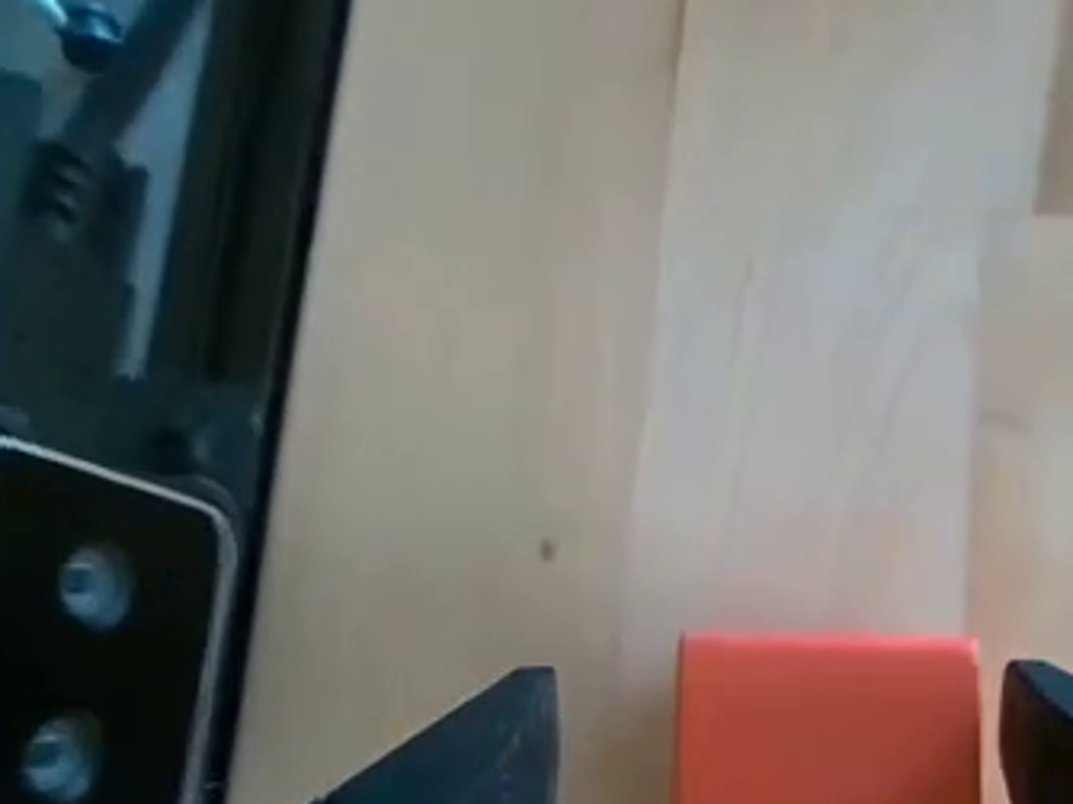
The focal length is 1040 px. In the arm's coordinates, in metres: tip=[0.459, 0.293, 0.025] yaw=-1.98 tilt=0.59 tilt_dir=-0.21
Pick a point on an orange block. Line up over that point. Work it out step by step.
Orange block: pixel (824, 770)
Where the gripper would land: (793, 704)
Gap right in the image ≈ 0.003 m
Gap up in the image ≈ -0.006 m
Image right, in the arm's axes = (cos(yaw), sin(yaw)) = (cos(-1.98), sin(-1.98)) = (-0.398, -0.917)
Image up, in the arm's axes = (-sin(yaw), cos(yaw)) = (0.917, -0.398)
Move = gap right * image right + gap up * image up = 0.003 * (-0.398, -0.917) + (-0.006) * (0.917, -0.398) = (-0.007, 0.000) m
Goal = tip + move = (0.459, 0.293) + (-0.007, 0.000) = (0.452, 0.293) m
Length of the move = sqrt((-0.007)^2 + 0.000^2) = 0.007 m
Lined up before moving (within 0.02 m)? 0.007 < 0.02, so yes
